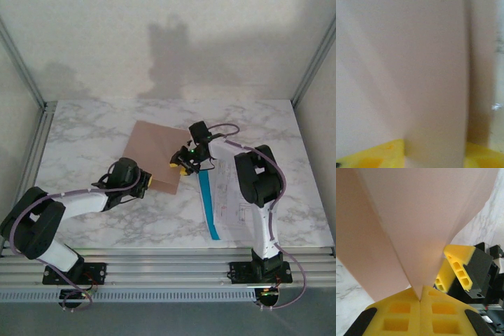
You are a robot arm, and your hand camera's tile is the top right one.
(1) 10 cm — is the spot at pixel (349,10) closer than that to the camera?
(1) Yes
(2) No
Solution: (1)
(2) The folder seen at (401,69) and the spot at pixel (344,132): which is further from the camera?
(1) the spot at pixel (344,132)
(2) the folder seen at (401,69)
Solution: (1)
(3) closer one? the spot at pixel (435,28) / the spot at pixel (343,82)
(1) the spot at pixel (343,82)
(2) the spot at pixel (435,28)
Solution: (2)
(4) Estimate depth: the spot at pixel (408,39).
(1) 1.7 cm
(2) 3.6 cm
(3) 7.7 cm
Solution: (3)
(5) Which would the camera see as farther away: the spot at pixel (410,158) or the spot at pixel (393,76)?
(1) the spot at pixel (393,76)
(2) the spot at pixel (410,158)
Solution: (2)
